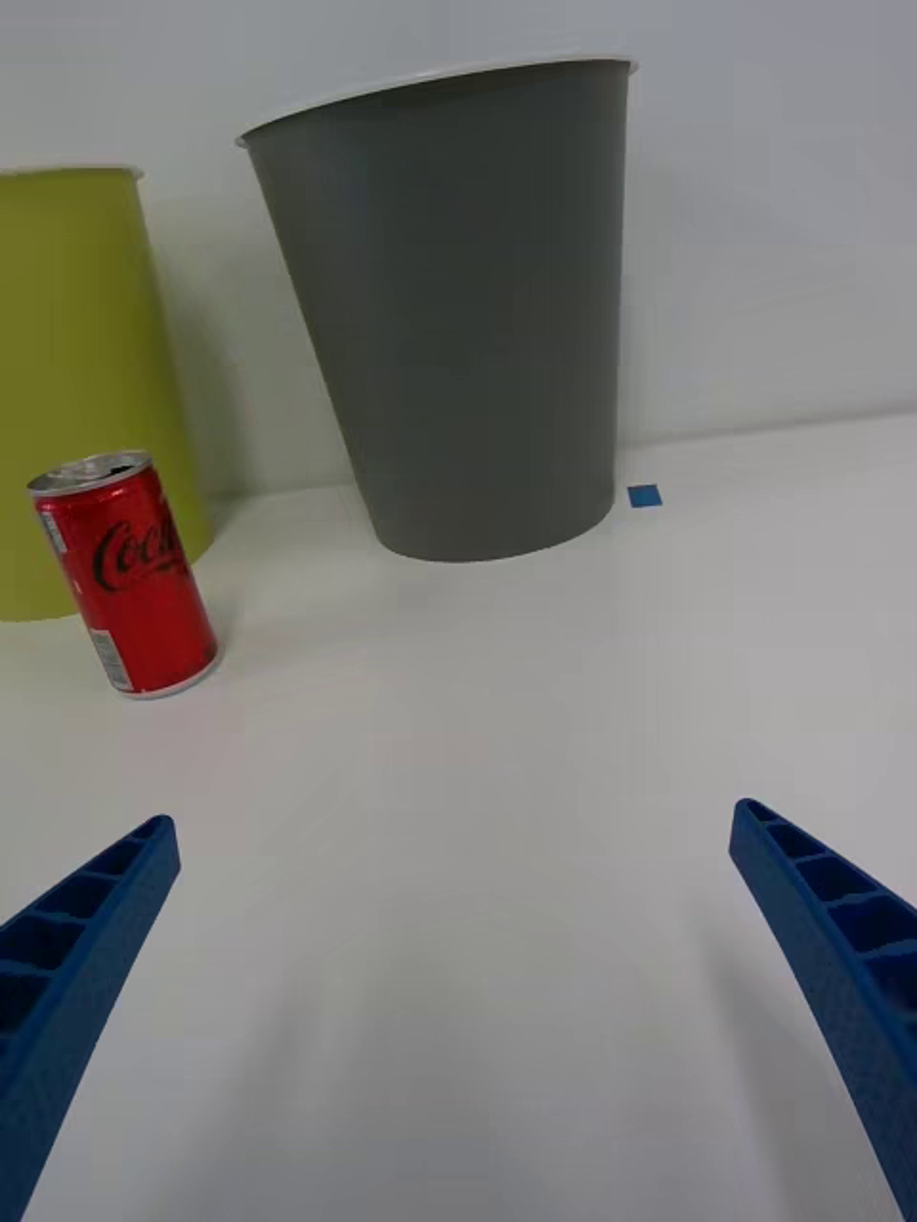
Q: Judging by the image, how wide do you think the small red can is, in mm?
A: 49
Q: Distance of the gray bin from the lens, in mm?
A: 356
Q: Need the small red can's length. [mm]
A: 110
